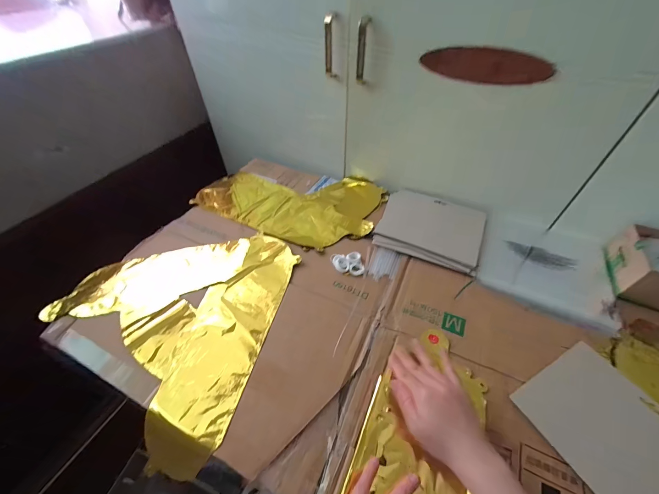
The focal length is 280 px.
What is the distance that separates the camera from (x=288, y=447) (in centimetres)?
34.5

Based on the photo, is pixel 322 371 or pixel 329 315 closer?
pixel 322 371

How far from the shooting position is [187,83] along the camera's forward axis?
1.082 metres

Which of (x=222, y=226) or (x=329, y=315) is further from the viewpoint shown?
(x=222, y=226)

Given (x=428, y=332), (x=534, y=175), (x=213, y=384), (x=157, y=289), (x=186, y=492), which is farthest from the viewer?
(x=186, y=492)

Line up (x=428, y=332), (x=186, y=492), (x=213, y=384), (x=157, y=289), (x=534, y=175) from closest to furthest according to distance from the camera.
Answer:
(x=213, y=384)
(x=428, y=332)
(x=157, y=289)
(x=534, y=175)
(x=186, y=492)

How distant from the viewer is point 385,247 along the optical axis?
55.2 cm

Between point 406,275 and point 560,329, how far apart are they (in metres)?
0.246

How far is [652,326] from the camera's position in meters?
0.456

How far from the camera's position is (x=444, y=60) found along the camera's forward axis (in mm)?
467

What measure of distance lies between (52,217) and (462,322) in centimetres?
93.3

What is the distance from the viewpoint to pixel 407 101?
0.649 metres

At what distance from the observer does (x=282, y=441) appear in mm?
349

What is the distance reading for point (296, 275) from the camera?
504 mm

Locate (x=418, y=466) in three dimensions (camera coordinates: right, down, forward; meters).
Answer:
(0.105, 0.257, 0.329)

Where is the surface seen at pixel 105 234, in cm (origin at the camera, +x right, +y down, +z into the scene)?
(-65.4, -3.5, 82.4)

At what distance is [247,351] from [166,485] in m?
0.615

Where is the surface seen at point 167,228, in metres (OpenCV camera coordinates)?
(-0.333, -0.038, 0.581)

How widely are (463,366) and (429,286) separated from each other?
138 mm

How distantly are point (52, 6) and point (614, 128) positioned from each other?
187.2 cm

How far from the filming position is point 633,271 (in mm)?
460

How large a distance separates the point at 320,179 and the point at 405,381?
522 millimetres

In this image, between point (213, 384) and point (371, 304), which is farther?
point (371, 304)
